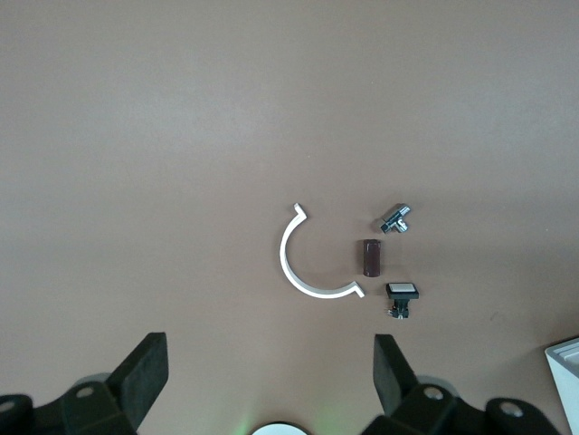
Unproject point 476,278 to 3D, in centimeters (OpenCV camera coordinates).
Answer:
(32.8, 10.2, 62.2)

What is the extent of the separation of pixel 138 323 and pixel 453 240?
604 millimetres

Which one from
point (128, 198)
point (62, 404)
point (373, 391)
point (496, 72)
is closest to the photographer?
point (62, 404)

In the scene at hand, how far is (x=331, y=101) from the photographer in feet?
1.889

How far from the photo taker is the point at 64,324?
682 mm

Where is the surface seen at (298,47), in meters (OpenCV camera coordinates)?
(0.009, -0.280, 0.563)

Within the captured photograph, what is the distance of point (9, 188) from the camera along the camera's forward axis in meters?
0.634

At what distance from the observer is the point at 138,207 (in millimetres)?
628

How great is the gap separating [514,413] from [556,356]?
681 millimetres

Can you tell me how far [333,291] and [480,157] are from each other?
338mm

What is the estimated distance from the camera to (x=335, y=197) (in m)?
0.606

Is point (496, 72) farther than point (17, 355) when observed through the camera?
No

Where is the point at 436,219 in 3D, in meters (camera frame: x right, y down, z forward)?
(0.249, -0.003, 0.605)

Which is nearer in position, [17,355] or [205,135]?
[205,135]

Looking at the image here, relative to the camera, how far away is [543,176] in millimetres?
582

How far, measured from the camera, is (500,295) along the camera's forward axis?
0.626 metres

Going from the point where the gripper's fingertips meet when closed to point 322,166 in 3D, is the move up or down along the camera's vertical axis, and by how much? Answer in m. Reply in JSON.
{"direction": "up", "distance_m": 0.156}

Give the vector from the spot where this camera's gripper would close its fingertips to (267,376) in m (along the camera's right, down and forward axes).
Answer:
(-0.038, 0.239, 0.516)

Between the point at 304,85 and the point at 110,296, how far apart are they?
20.71 inches

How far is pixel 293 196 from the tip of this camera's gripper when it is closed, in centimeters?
45.8

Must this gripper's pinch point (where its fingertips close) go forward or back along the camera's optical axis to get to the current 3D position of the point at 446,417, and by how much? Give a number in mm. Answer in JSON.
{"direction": "back", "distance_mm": 70}

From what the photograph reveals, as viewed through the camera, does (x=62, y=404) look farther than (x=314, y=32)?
No

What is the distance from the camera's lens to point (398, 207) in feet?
1.980

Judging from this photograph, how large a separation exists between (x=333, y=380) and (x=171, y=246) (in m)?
0.399

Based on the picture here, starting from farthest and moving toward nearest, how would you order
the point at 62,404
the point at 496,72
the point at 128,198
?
the point at 128,198 → the point at 496,72 → the point at 62,404

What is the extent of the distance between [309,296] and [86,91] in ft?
1.732

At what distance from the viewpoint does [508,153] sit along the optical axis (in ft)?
1.895
